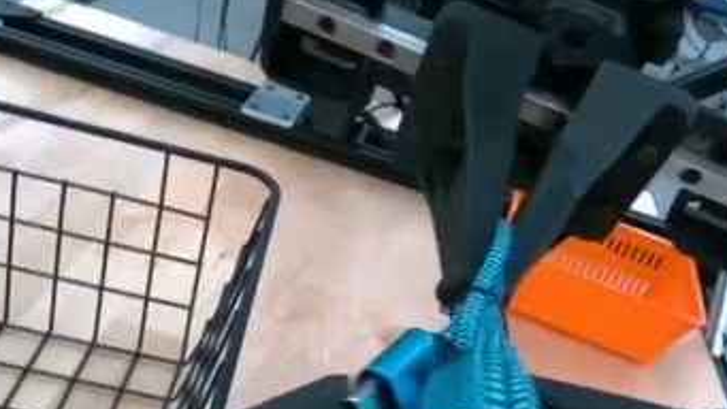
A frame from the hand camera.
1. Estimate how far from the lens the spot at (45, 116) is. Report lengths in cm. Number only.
34.3
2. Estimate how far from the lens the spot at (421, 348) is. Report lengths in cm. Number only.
10.1
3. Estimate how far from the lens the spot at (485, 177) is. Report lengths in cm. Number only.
17.6
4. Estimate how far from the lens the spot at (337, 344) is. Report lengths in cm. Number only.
44.2
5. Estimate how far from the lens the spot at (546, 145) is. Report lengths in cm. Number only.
22.3
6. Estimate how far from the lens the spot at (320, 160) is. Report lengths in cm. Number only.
64.5
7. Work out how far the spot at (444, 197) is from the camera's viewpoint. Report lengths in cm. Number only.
19.9
